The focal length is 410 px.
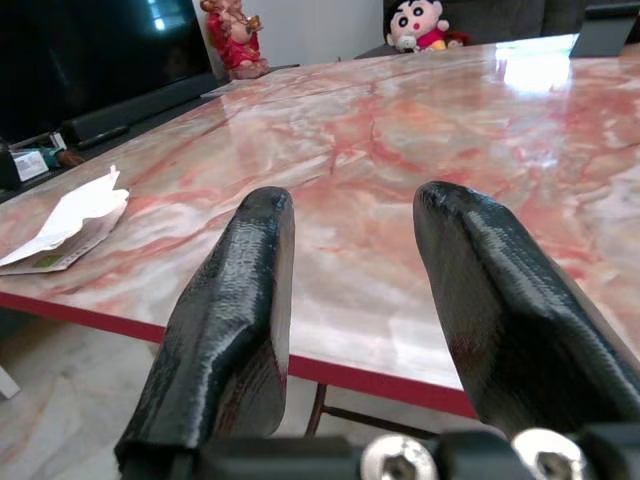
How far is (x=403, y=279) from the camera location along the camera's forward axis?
241 millimetres

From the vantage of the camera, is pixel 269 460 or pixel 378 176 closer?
pixel 269 460

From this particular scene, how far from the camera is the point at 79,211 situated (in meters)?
0.355

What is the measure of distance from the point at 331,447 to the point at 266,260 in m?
0.028

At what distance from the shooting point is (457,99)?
53.8 cm

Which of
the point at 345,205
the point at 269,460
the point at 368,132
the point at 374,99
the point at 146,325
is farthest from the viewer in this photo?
the point at 374,99

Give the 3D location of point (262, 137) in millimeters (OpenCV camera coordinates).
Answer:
(-80, -137, 561)

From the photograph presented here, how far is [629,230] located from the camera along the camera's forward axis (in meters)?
0.247

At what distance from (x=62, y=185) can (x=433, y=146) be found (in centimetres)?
50.6

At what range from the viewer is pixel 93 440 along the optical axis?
1.058m

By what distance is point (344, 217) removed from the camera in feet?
1.053

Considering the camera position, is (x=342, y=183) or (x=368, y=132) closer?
(x=342, y=183)

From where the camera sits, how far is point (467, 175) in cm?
34.2

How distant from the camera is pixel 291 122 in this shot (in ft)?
1.956

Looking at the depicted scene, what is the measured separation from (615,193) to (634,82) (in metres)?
0.287

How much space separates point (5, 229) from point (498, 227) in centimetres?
53.5

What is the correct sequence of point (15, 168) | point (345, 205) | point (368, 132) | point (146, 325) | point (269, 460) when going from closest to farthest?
point (269, 460), point (146, 325), point (345, 205), point (368, 132), point (15, 168)

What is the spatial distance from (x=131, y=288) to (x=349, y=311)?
16.2 centimetres

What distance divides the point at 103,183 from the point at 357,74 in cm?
58.4

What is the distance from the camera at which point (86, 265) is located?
327mm

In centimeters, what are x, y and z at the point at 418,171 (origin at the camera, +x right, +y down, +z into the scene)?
(9.1, -5.9, 37.0)

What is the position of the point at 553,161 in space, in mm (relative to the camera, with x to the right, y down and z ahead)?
(199, -63, 340)

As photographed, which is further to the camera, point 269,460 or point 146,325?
point 146,325
